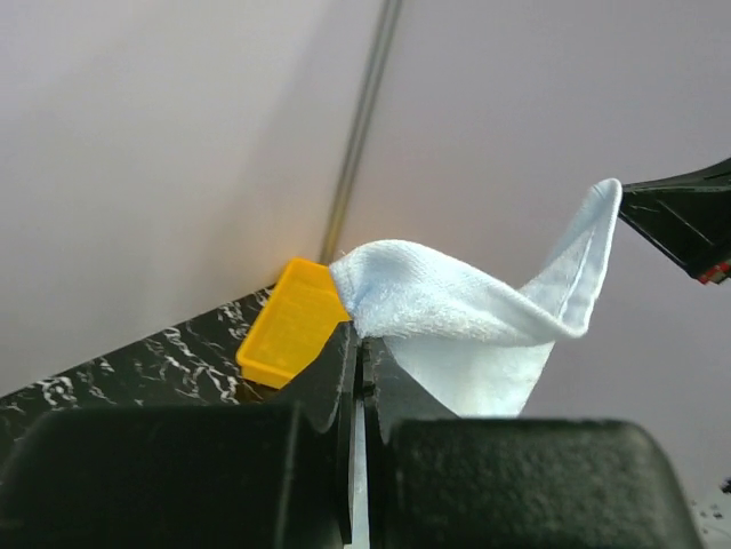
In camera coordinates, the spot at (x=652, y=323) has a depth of 751 millimetres.
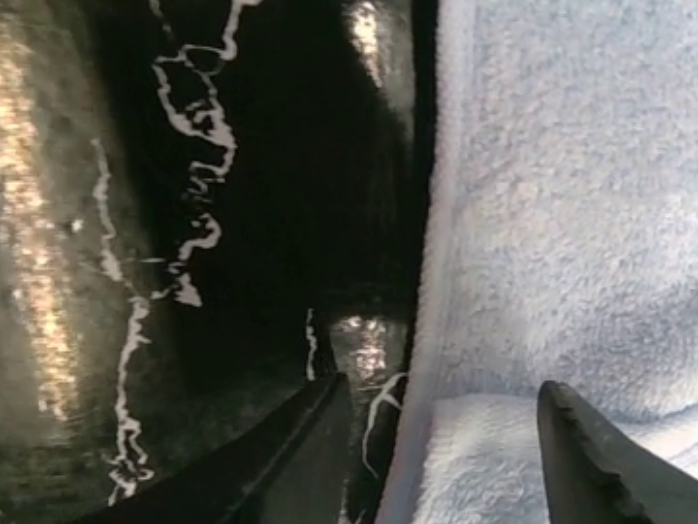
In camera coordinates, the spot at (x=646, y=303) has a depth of 152 millimetres.
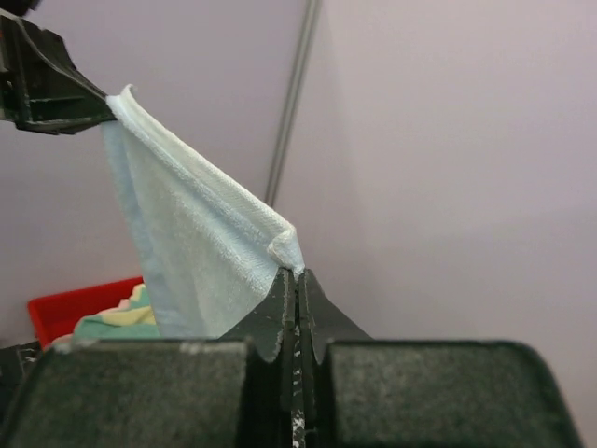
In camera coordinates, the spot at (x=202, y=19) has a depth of 823 millimetres.
